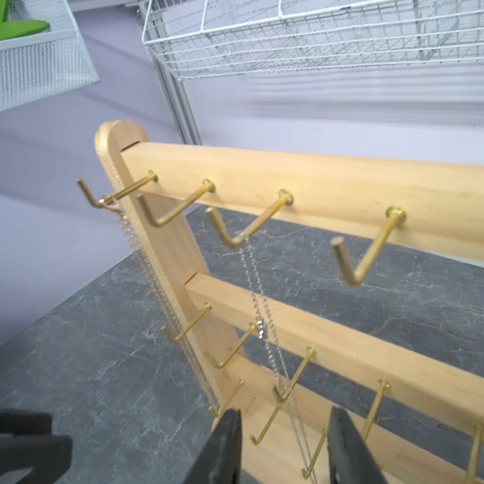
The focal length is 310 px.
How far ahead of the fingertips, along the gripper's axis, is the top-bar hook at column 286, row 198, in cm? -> 4.7
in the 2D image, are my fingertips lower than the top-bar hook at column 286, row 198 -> yes
